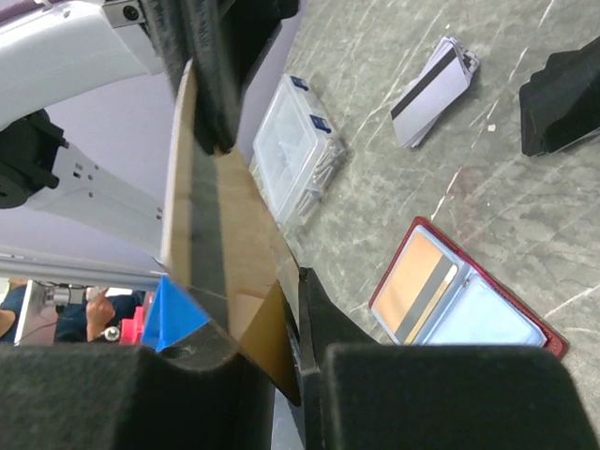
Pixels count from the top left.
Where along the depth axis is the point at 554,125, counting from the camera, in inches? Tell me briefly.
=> Along the camera's viewing axis, the point at 554,125 is 10.1 inches out.
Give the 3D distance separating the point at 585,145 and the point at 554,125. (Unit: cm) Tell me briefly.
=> The point at 585,145 and the point at 554,125 sit about 2.2 centimeters from each other.
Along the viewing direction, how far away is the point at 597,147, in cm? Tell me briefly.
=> Along the camera's viewing axis, the point at 597,147 is 24.0 centimeters out.
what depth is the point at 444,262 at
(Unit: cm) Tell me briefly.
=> The point at 444,262 appears at a camera distance of 31.7 centimeters.
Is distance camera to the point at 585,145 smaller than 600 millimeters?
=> Yes.
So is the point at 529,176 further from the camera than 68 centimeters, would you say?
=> No.
